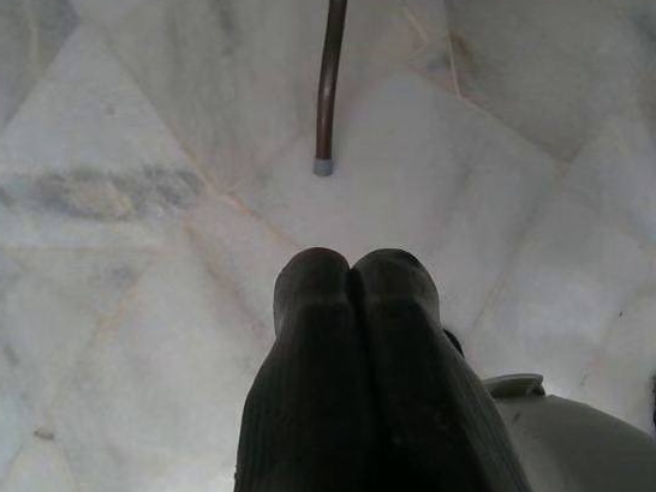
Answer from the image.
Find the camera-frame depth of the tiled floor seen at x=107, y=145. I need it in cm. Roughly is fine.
67cm
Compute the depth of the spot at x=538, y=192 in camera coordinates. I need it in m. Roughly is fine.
0.61m
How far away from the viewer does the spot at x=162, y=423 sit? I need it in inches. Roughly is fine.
25in
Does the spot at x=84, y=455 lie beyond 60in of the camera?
no
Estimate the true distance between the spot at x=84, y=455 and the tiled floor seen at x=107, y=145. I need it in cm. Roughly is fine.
42cm
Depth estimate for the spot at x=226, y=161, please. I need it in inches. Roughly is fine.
26in
